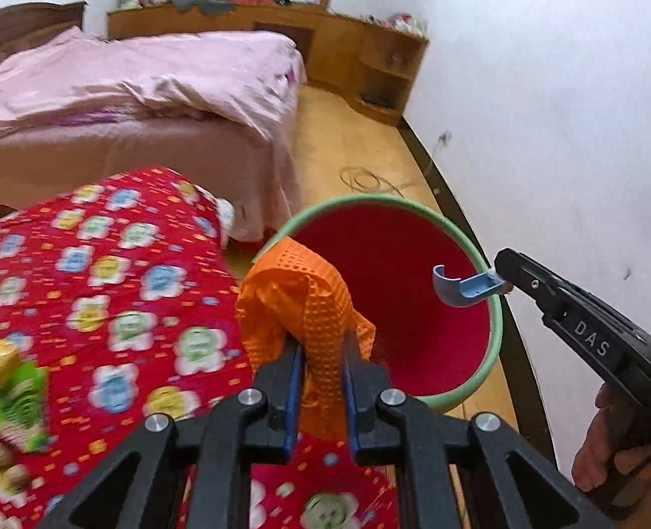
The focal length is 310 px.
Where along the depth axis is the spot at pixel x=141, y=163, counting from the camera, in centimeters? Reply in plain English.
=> The spot at pixel x=141, y=163 lies at roughly 70.4cm from the camera.
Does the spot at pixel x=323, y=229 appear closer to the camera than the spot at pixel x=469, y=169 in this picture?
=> Yep.
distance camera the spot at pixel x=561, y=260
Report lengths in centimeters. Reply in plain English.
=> The spot at pixel x=561, y=260 has a depth from the camera of 76.2cm.
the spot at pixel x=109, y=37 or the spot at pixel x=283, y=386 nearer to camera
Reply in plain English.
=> Comparing the spot at pixel x=109, y=37 and the spot at pixel x=283, y=386, the smaller distance from the camera belongs to the spot at pixel x=283, y=386.
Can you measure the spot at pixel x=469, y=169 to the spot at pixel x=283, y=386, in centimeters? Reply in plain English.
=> The spot at pixel x=283, y=386 lies at a distance from the spot at pixel x=469, y=169 of about 150.2cm.
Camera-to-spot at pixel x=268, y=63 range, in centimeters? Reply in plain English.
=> The distance between the lens and the spot at pixel x=268, y=63 is 103.8cm.
